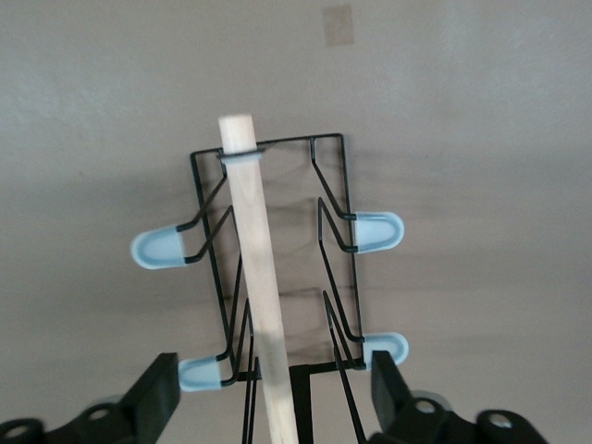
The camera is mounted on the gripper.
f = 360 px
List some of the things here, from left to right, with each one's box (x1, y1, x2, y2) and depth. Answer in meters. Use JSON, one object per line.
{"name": "black wire rack", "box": [176, 133, 367, 443], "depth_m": 0.358}
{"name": "wooden dowel", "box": [219, 115, 298, 444], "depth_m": 0.143}

